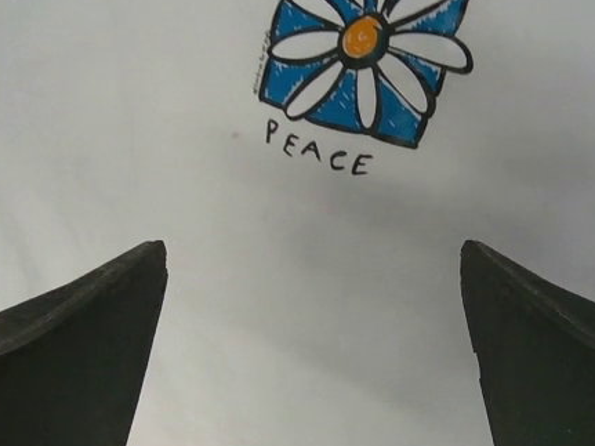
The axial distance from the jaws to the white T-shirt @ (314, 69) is 9.5cm.
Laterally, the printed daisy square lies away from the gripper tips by 1.9cm right.
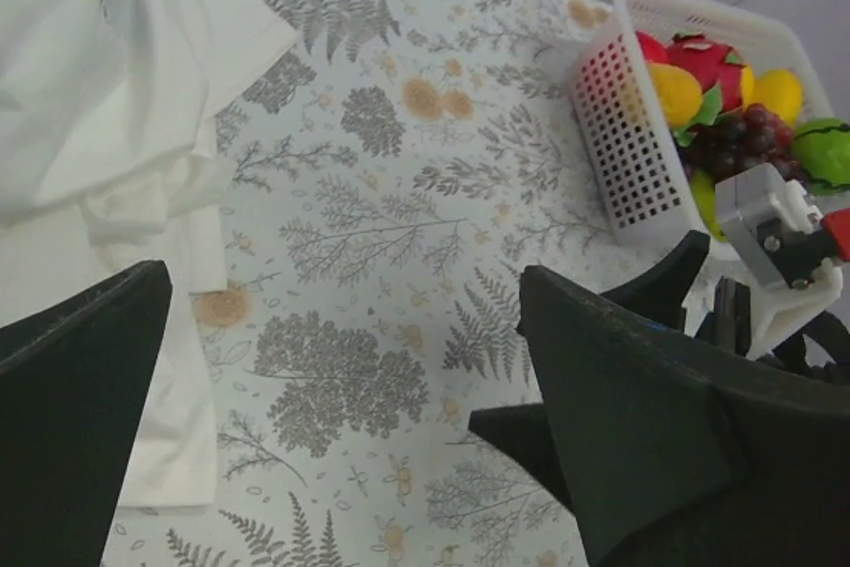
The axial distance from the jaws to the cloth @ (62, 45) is 14.5cm.
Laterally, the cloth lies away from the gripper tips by 12.8cm left.
